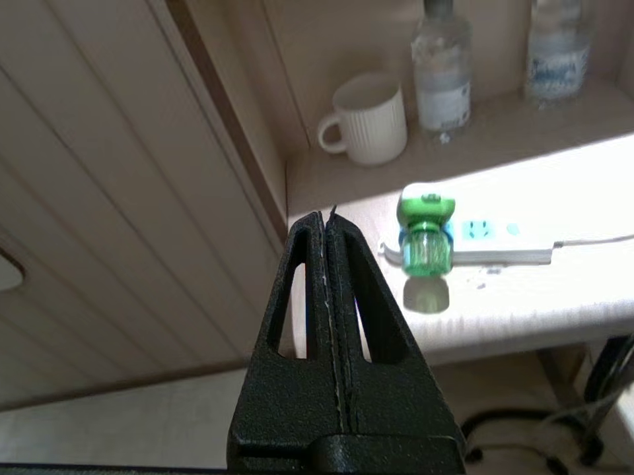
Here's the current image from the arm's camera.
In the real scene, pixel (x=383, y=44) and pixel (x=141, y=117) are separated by 38.4 cm, point to point.
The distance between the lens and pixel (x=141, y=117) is 67.9 cm.
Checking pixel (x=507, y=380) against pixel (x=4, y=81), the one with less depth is pixel (x=4, y=81).
